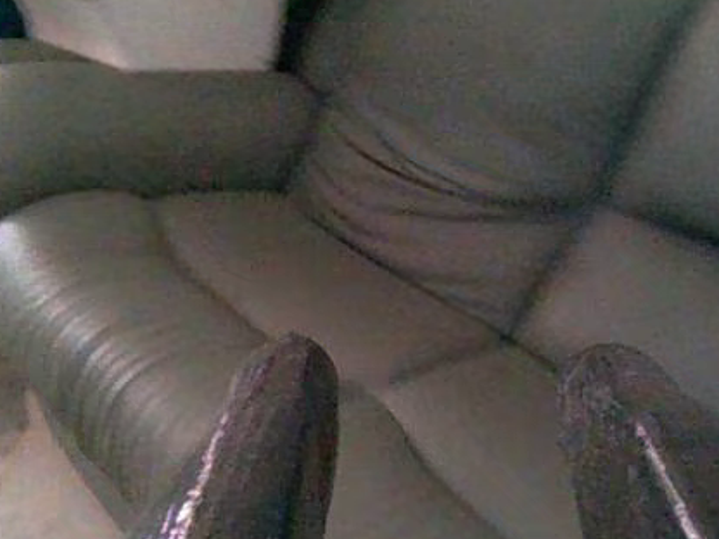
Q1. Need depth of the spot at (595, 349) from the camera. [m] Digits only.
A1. 0.099

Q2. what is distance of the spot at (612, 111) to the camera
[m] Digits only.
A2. 0.973

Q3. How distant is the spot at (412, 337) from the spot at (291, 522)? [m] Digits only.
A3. 0.885

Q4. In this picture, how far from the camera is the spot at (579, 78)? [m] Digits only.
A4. 0.982

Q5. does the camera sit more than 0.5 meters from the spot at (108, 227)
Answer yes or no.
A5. Yes.

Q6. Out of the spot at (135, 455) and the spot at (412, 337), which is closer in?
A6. spot at (135, 455)

